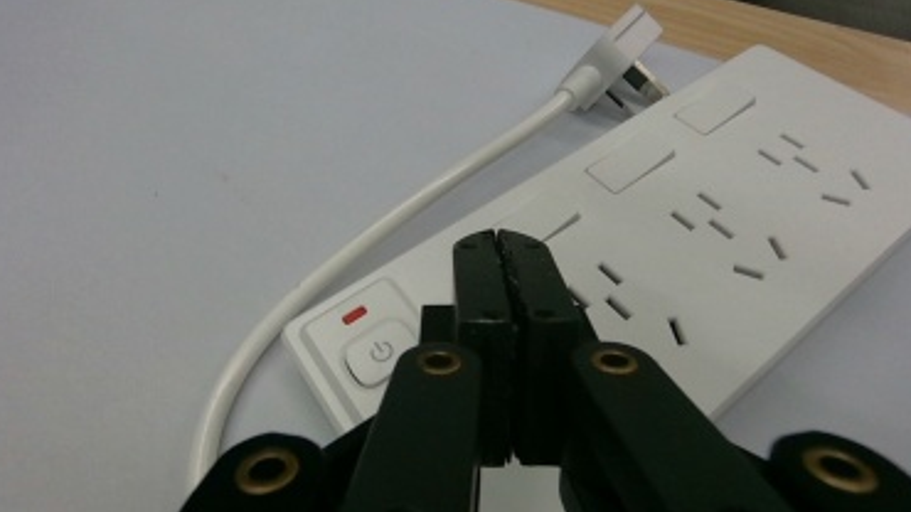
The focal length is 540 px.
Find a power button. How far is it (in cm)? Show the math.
Position in the image: (375, 348)
Opposite edges: (350, 372), (410, 333)
Size in the image = √((410 − 350)² + (372 − 333)²) = 72 px
Actual size ≈ 1.8 cm
Distance from the camera = focal length × actual size / size in the image = 540 × 1.8 / 72 = 13.5 cm
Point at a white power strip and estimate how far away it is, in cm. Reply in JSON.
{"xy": [717, 220], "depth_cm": 16.0}
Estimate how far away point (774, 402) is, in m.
0.151
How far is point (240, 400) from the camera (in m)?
0.156
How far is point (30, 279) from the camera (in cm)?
18.6
